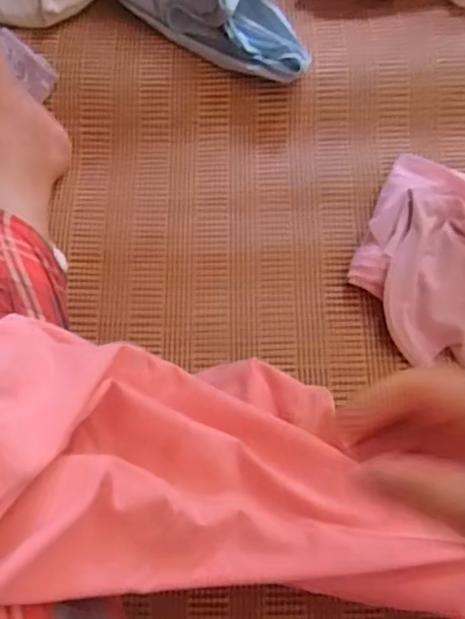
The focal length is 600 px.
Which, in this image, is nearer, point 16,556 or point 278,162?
point 16,556

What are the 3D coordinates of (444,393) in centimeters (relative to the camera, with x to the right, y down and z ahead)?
(8.3, 3.4, 24.4)

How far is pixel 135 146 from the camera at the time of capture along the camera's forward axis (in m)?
0.580

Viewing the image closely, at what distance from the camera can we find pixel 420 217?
525 millimetres

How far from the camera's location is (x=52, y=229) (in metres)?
0.538

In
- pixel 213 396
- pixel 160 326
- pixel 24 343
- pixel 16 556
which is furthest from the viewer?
pixel 160 326

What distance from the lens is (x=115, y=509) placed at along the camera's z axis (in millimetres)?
343

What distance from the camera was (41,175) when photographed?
1.666 ft

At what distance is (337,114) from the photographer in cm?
59.7

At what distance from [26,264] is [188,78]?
263mm

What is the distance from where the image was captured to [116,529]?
34.4 cm

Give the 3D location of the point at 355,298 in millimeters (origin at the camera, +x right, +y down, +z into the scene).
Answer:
(104, -8, 534)

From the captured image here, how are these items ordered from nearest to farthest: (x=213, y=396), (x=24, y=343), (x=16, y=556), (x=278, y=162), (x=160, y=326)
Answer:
(x=16, y=556), (x=24, y=343), (x=213, y=396), (x=160, y=326), (x=278, y=162)

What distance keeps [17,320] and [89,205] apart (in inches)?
7.79

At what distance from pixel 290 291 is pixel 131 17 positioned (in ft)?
1.050

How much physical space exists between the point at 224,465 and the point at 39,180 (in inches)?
11.19

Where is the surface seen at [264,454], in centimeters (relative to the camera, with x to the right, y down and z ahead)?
(2.2, 10.2, 41.7)

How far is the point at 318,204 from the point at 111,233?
191 millimetres

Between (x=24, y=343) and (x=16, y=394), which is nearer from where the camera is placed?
(x=16, y=394)

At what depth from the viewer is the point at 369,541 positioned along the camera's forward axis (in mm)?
385

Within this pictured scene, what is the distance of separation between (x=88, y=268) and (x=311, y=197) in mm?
212

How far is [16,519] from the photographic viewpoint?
0.293 metres

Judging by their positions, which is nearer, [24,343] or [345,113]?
[24,343]
